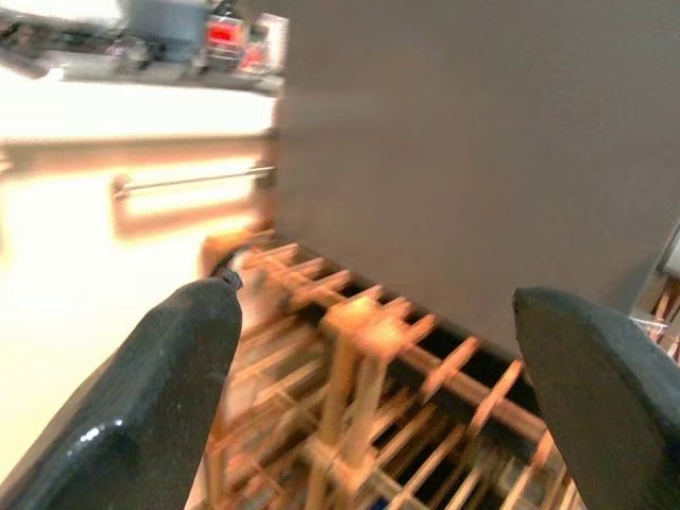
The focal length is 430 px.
point <193, 191> distance from viewpoint ... 18.7 inches.
distance from camera to point <625, 72> ... 11.6 inches.
Euclidean point <642, 220>–point <564, 88> ... 4.4 inches.
